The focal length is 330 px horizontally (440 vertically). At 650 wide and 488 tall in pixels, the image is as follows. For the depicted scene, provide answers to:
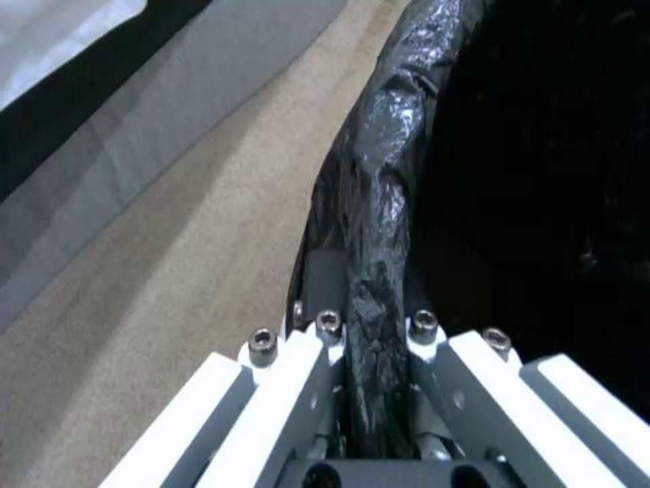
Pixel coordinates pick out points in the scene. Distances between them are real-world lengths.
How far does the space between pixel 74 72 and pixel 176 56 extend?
0.209m

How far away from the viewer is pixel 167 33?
454mm

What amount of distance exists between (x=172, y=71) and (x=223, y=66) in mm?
112

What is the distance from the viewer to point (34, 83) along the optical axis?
0.281 m

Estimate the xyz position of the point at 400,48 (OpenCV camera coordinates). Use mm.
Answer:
(27, -52, 118)

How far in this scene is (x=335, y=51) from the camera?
0.821 m

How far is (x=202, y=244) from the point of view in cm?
54.3

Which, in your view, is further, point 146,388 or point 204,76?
point 204,76

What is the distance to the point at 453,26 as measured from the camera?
12.1cm

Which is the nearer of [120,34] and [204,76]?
[120,34]

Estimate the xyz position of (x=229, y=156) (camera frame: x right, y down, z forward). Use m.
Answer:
(-0.185, -0.123, 0.634)

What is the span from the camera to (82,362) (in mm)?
443

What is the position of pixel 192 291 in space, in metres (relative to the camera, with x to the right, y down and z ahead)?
(-0.204, 0.057, 0.504)

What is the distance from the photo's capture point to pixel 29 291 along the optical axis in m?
0.462

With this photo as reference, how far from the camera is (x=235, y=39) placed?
0.602 m

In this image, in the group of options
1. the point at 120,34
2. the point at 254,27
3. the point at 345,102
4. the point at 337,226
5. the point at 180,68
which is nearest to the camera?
the point at 337,226

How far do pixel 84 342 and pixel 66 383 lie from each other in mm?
44

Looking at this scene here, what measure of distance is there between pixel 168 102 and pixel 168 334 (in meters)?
0.280

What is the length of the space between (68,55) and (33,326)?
322mm

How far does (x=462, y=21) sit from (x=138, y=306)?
1.663 feet

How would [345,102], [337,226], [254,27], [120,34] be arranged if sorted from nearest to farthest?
[337,226], [120,34], [254,27], [345,102]

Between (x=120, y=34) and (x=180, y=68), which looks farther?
(x=180, y=68)

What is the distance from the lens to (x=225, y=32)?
0.574m
